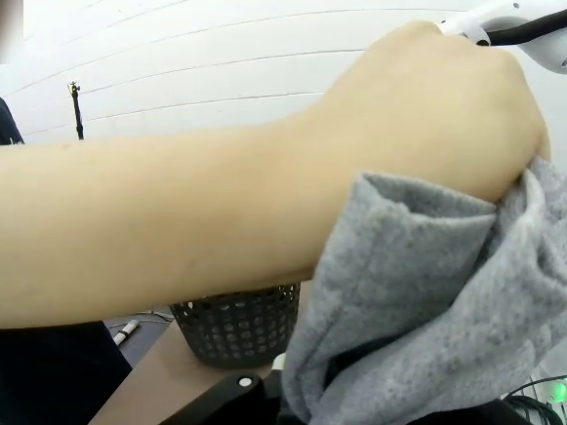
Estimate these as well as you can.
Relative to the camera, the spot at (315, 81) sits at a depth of 162.4 centimeters.
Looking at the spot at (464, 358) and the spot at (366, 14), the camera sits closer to the spot at (464, 358).
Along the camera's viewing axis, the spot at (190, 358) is 54.2 centimeters out.
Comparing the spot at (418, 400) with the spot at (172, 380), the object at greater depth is the spot at (172, 380).
